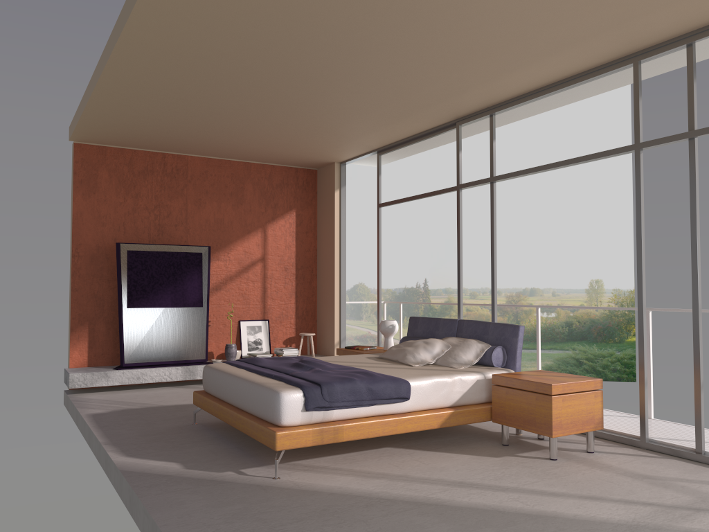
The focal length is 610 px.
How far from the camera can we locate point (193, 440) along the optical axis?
16.7ft

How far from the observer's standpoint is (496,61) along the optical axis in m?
5.15

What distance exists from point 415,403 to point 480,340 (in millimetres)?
1361

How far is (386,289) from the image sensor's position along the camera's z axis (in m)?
25.9

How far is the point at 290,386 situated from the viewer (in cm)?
437

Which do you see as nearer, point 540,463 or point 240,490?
point 240,490

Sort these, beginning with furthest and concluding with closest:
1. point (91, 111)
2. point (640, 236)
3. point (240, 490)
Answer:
1. point (91, 111)
2. point (640, 236)
3. point (240, 490)

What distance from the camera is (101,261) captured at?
7.98 metres

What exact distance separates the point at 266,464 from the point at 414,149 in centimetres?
517

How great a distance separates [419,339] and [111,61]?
3.86 metres

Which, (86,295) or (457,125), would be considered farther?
(86,295)

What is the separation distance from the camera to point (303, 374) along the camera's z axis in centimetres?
472

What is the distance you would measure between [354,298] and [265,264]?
1711 cm

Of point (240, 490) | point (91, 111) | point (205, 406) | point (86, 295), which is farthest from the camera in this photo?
point (86, 295)

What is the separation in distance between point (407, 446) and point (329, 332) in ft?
14.3

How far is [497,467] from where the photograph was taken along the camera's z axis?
14.2 feet

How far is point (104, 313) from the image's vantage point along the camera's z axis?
26.2 feet

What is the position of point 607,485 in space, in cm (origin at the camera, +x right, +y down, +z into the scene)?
(161, 140, 391)

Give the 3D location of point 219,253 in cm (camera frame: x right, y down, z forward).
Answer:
(-193, -17, 878)

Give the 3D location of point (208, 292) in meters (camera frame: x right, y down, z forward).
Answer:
(-1.96, 0.36, 8.27)

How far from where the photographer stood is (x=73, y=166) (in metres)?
7.85

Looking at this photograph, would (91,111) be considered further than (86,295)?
No

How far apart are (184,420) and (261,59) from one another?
340cm
